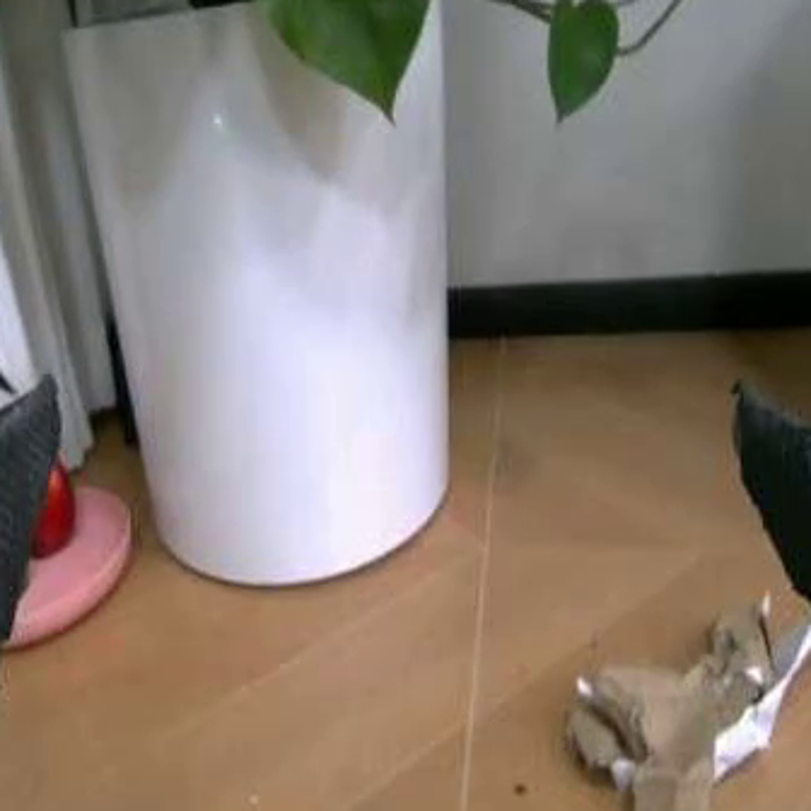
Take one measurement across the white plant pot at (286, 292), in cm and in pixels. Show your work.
Actual size ≈ 33.0 cm
Edge pixels: (115, 300), (445, 286)
Size in pixels = √((445 - 115)² + (300 - 286)²) = 330 px
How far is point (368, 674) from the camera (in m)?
0.686
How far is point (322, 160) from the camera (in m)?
0.659
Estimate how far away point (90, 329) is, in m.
1.097
